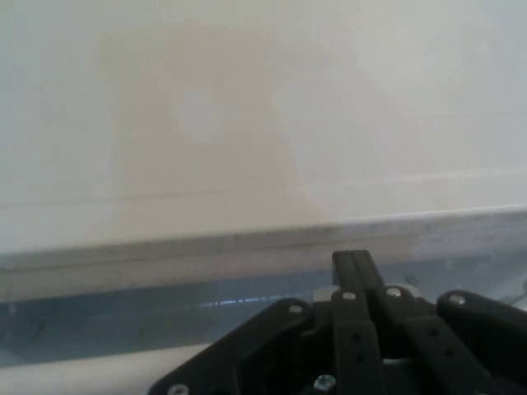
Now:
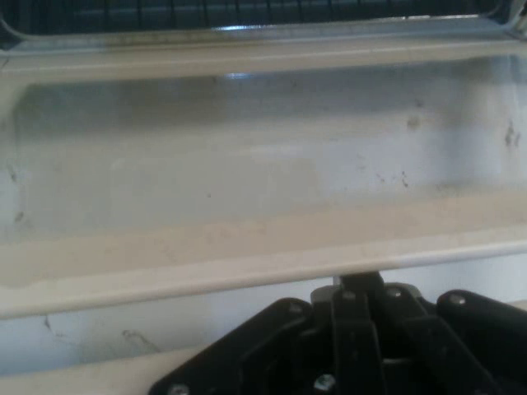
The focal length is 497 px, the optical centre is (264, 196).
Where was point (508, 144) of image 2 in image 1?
out of view
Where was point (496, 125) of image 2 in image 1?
out of view
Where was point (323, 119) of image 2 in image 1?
out of view
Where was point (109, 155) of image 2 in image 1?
out of view
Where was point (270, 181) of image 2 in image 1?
out of view
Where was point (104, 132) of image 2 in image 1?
out of view
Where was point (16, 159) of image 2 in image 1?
out of view
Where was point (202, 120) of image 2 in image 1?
out of view
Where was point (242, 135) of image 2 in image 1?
out of view
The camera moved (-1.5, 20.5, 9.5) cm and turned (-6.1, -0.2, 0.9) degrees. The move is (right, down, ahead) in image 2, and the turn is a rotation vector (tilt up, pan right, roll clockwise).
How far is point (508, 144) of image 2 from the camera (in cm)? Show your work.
Same point in image 1: out of view, so can't triangulate
Estimated depth ≈ 38.4 cm
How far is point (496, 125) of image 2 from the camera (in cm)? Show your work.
Same point in image 1: out of view, so can't triangulate
Estimated depth ≈ 39.0 cm
